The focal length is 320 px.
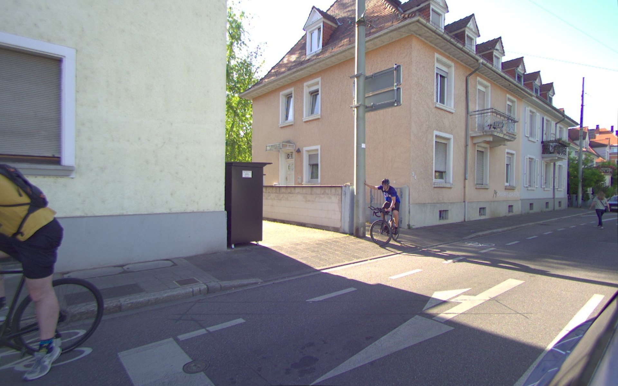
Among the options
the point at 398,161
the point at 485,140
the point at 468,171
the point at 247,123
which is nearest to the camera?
the point at 398,161

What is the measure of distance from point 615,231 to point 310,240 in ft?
40.5

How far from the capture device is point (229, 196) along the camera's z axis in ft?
24.8

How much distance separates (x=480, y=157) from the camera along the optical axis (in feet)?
54.9

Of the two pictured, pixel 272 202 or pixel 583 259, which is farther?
pixel 272 202

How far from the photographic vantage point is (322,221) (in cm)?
1085

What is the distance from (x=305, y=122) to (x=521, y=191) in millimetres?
14598

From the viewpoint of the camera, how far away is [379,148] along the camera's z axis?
13.2 m

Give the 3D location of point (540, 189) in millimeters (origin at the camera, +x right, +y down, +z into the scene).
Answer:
(16853, 21, 22853)

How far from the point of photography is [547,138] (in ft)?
75.9

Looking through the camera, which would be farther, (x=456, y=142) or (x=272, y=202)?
(x=456, y=142)

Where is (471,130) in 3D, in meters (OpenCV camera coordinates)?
(7.99, -2.71, 15.37)

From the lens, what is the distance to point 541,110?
74.3 ft

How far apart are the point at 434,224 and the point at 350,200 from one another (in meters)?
4.98

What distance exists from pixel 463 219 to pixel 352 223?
7740 mm

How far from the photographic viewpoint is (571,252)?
7894mm

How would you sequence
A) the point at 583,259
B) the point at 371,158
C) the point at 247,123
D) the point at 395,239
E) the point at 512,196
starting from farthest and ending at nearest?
the point at 247,123 → the point at 512,196 → the point at 371,158 → the point at 395,239 → the point at 583,259

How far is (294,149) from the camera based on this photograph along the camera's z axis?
1752 centimetres

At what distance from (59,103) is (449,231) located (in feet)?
37.7

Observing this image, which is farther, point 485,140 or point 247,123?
point 247,123

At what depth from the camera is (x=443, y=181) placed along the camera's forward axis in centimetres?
1345

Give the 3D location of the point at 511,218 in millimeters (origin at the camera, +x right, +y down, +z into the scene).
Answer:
(10444, 1420, 16129)

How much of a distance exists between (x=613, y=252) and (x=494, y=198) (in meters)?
9.79
